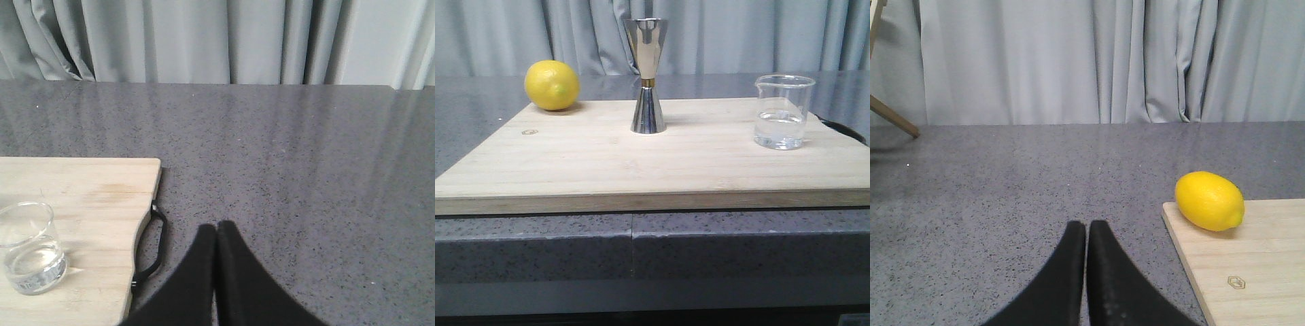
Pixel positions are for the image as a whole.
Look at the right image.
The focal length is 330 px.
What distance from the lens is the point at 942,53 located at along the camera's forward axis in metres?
0.67

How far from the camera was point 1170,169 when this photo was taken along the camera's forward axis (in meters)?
0.59

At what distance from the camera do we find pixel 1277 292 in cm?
33.5

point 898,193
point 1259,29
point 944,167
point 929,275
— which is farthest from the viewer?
point 1259,29

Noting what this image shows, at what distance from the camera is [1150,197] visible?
51.1 centimetres

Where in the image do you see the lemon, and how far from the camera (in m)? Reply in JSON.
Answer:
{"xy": [1209, 200], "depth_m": 0.389}

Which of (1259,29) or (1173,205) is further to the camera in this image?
(1259,29)

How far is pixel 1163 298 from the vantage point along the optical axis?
2.83 inches

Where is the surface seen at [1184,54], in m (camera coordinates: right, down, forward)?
(0.197, -0.195, 0.690)

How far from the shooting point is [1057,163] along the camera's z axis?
0.61 m

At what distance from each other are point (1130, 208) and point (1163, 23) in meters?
0.39

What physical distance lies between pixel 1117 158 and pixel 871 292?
1.355ft

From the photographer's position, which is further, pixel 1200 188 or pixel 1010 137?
pixel 1010 137

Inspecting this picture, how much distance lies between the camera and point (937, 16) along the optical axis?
64.0 centimetres

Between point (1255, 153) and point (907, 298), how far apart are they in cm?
60.7

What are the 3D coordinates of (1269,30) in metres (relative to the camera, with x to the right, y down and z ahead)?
(0.390, -0.257, 0.728)

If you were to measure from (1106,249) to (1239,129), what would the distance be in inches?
29.15

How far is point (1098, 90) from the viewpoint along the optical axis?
75.7cm
